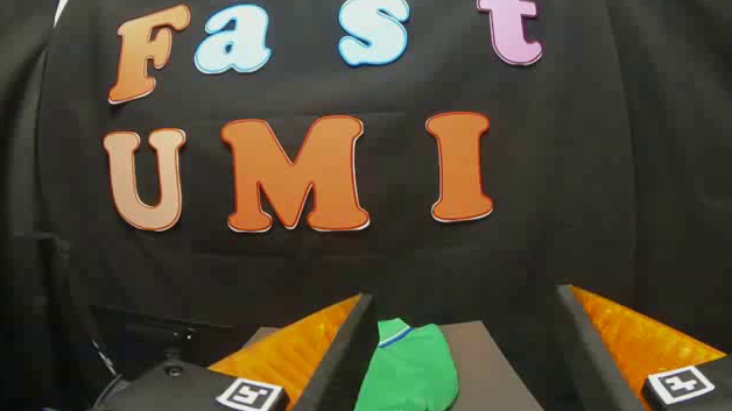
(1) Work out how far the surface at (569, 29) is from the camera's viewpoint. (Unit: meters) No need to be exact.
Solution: Approx. 0.98 meters
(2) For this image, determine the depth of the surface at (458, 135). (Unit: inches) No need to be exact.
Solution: Approx. 40 inches
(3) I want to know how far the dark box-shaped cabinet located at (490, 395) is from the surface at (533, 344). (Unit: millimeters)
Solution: Approx. 650 millimeters
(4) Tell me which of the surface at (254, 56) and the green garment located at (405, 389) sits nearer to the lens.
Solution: The green garment located at (405, 389)
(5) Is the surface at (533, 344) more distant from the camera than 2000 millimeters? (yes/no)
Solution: No
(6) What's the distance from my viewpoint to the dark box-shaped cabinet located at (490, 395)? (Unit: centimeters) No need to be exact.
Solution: Approx. 52 centimeters
